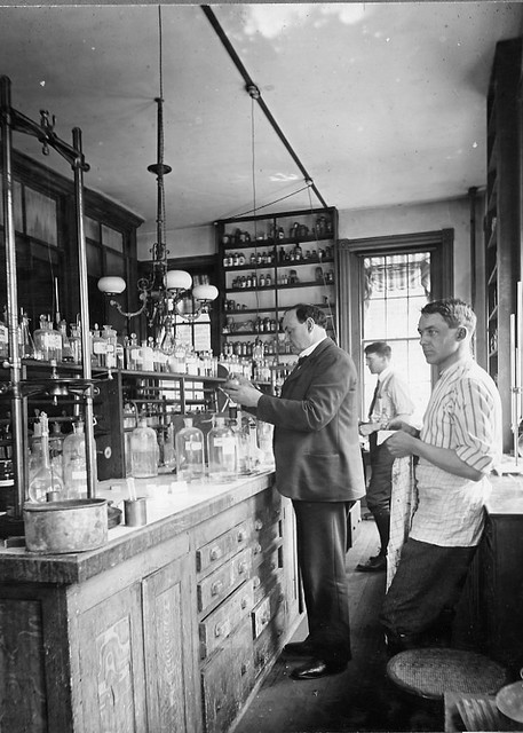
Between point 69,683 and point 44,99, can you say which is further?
point 44,99

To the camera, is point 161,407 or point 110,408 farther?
point 161,407

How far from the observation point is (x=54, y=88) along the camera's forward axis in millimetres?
4031

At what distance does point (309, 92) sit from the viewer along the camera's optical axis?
13.7 feet

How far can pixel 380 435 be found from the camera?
2.68m

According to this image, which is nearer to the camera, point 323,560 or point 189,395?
point 323,560

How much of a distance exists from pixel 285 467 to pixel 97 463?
812 mm

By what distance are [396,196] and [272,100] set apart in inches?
105

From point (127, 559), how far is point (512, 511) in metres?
1.36

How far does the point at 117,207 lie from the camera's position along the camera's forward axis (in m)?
6.66

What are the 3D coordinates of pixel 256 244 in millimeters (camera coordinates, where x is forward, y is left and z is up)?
(7219, 55, 1455)

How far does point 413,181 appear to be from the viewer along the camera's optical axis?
6082mm

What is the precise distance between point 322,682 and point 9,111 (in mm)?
2496

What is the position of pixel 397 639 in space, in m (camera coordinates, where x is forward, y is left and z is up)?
(2.29, -0.52, -1.04)

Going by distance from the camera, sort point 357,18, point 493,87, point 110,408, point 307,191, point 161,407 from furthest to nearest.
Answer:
point 307,191, point 161,407, point 493,87, point 357,18, point 110,408

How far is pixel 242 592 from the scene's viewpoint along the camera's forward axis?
2369 millimetres

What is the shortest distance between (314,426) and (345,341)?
4.52 metres

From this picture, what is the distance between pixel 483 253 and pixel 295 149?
2.63m

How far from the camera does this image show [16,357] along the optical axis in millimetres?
1501

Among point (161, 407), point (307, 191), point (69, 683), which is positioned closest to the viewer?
point (69, 683)

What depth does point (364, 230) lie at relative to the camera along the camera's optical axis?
7000mm

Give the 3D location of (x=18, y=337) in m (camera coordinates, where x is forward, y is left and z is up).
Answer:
(1.54, 0.62, 0.07)

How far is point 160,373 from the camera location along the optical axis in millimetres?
2932
